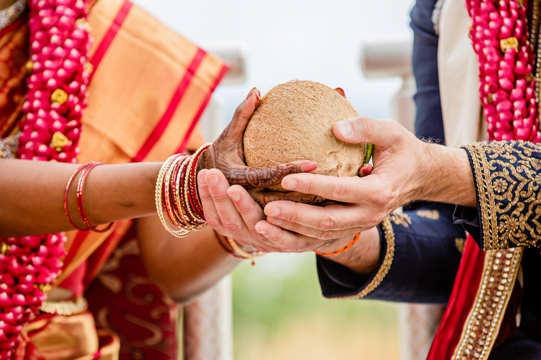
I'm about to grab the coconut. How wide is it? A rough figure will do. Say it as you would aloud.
one hundred two millimetres

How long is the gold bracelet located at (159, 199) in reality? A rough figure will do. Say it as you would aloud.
sixty-eight millimetres

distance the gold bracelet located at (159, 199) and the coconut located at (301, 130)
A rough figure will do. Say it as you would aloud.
one hundred sixty millimetres

